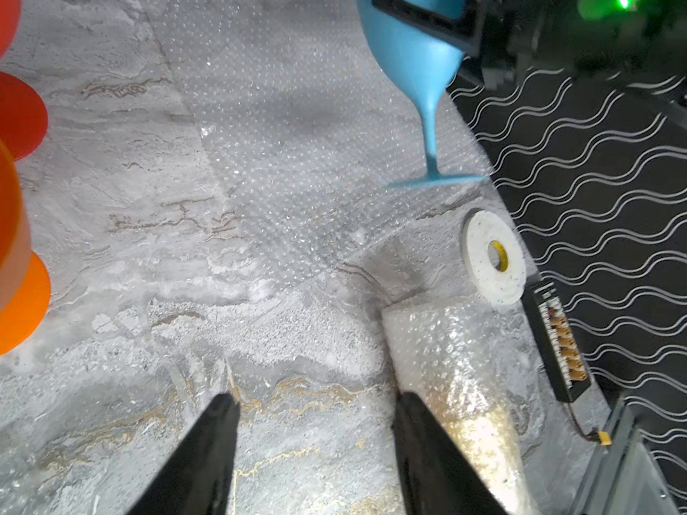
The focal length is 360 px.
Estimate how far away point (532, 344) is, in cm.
49.4
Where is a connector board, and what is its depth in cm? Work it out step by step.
Pixel: (561, 350)
Edges: (537, 346), (573, 333)
Size in pixels = √((573 - 537)² + (346 - 333)²) = 38 px
Physical size ≈ 5.4 cm
Distance = focal length · physical size / size in pixels = 360 · 5.4 / 38 = 51.2 cm
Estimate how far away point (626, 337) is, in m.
0.53
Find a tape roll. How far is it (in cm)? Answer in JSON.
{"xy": [494, 258], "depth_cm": 50.3}
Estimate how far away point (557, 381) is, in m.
0.48
